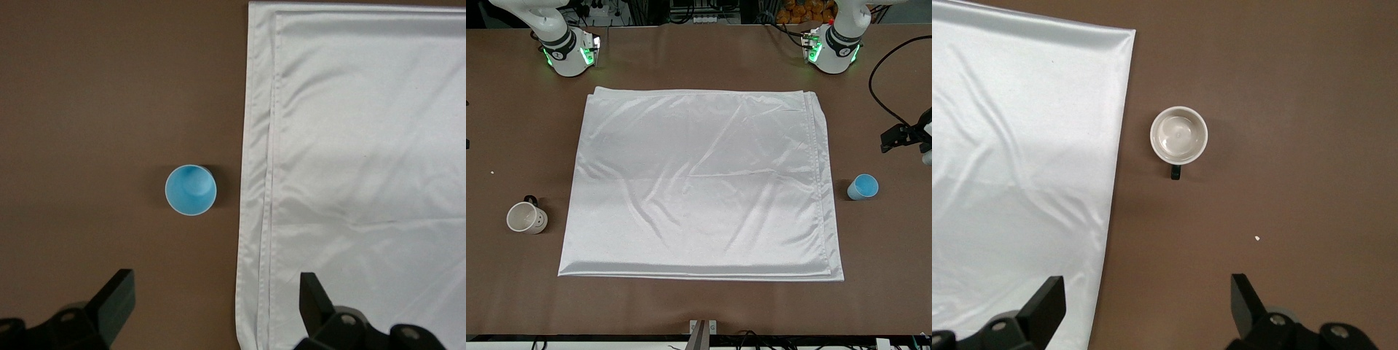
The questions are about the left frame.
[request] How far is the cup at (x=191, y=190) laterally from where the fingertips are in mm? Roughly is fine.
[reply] The sideways correction needed to align the end effector with the cup at (x=191, y=190) is 68 mm left.
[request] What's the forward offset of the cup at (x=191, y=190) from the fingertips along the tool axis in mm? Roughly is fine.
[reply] The gripper's remaining advance to be level with the cup at (x=191, y=190) is 337 mm.
